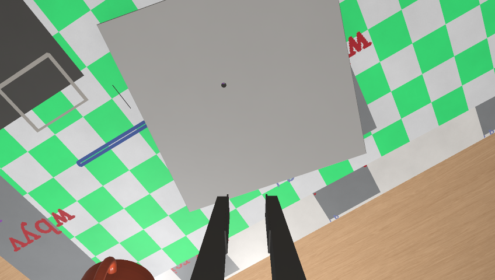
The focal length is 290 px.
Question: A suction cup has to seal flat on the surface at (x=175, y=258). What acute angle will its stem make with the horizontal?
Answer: about 90°

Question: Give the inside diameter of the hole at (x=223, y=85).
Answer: about 5 millimeters

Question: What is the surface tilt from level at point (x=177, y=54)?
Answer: about 0°

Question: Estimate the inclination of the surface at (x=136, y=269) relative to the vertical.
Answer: about 4°

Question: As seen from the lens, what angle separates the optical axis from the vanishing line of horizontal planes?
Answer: about 68°

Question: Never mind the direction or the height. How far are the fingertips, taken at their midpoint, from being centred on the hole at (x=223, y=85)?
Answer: about 38 millimeters

